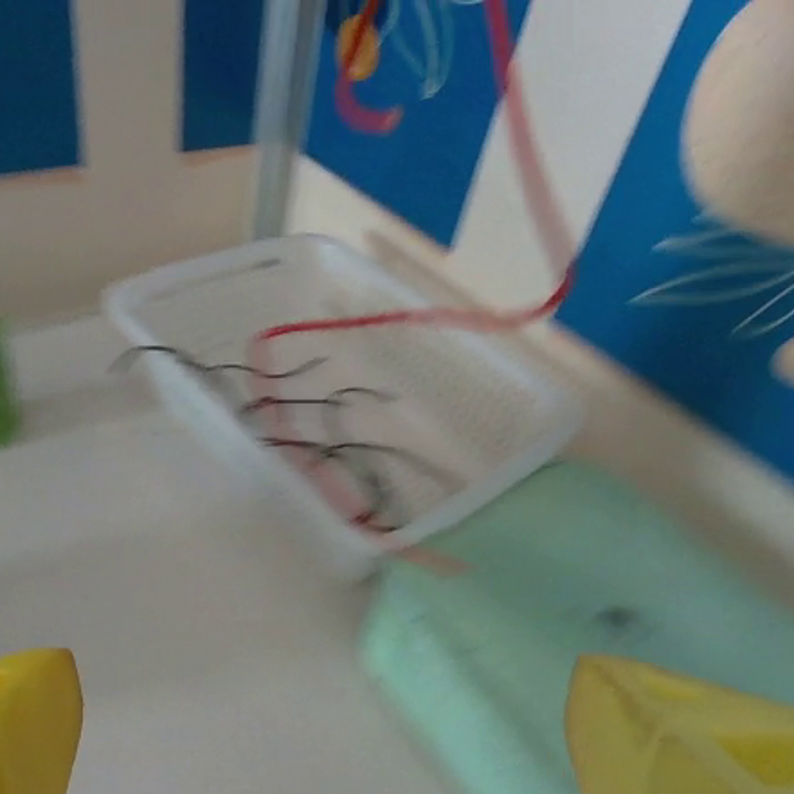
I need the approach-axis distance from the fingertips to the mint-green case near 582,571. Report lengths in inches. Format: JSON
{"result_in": 12.4}
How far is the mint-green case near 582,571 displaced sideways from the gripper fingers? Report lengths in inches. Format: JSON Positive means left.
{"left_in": -6.9}
